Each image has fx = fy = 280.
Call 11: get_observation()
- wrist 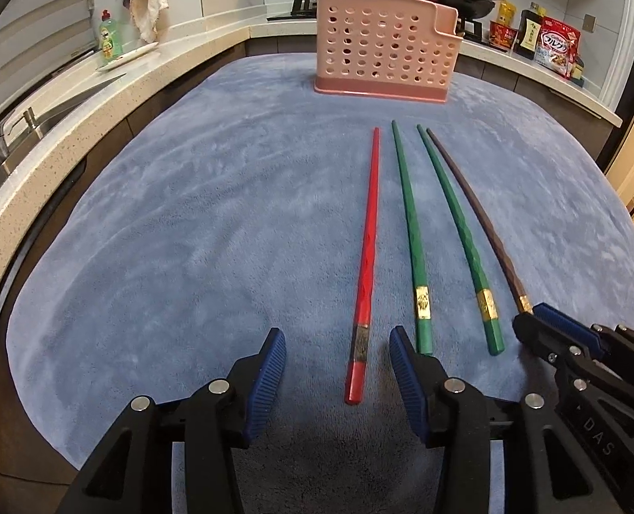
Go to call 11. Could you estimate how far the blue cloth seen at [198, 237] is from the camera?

~17 centimetres.

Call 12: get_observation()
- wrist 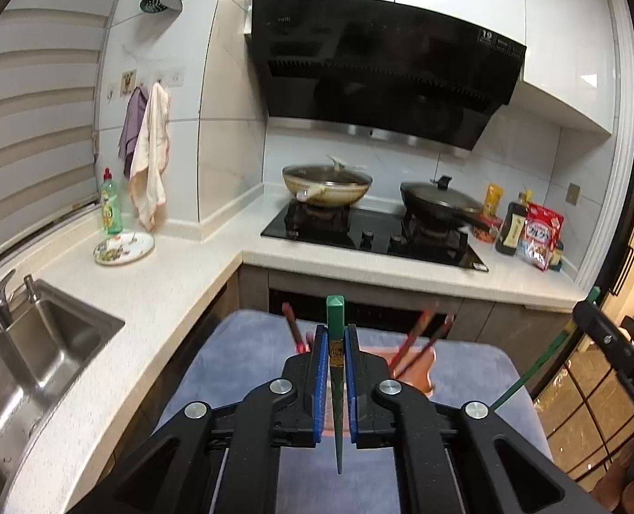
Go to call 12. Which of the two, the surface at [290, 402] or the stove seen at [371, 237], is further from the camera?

The stove seen at [371, 237].

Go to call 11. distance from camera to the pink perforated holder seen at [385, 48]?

~26 centimetres.

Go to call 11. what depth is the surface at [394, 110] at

~29 centimetres.

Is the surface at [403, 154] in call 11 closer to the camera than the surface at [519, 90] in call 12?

Yes.

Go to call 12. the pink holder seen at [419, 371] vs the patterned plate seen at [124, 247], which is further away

The patterned plate.

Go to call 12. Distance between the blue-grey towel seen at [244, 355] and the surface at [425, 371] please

~33 centimetres.

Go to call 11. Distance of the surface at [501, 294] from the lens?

~15 centimetres.

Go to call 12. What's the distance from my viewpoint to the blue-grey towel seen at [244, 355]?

~50 centimetres.

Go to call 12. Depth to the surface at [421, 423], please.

~6 centimetres.

